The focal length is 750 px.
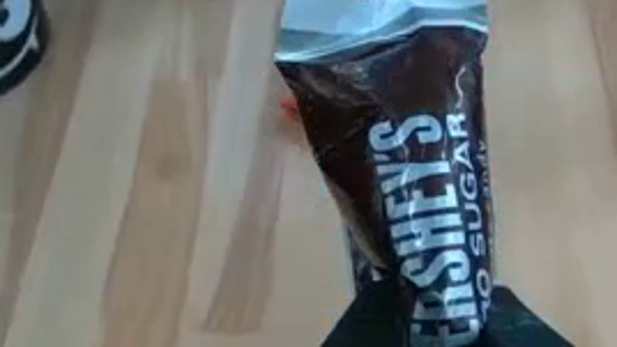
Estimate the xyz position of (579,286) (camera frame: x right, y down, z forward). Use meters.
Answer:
(0.146, 0.060, 0.387)

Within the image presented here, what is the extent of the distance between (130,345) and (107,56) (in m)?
0.198

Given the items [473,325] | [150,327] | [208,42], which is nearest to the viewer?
[473,325]

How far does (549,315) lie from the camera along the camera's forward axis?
37.8 cm

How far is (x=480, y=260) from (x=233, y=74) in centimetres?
39.9

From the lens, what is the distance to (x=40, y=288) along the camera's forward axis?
404 millimetres

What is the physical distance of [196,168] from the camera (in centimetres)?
44.1

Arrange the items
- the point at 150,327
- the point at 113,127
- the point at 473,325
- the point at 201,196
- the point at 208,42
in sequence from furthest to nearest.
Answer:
the point at 208,42 → the point at 113,127 → the point at 201,196 → the point at 150,327 → the point at 473,325

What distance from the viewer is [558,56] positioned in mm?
477

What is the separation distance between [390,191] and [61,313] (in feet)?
1.105

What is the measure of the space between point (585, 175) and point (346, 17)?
1.183 feet

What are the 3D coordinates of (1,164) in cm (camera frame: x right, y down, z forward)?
(-17.5, -0.5, 45.0)

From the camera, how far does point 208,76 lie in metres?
0.479

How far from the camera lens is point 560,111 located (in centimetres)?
45.2

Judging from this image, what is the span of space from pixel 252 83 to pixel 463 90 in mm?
384

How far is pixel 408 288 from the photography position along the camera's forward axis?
0.092 meters

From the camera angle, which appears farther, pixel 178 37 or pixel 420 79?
pixel 178 37

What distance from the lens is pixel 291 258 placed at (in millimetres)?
405

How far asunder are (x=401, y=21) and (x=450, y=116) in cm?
1.4

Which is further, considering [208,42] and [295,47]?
[208,42]

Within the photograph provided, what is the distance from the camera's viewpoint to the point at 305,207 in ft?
1.387

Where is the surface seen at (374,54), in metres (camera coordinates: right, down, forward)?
(0.009, -0.016, 0.098)

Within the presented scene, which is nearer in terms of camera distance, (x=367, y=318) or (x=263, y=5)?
(x=367, y=318)
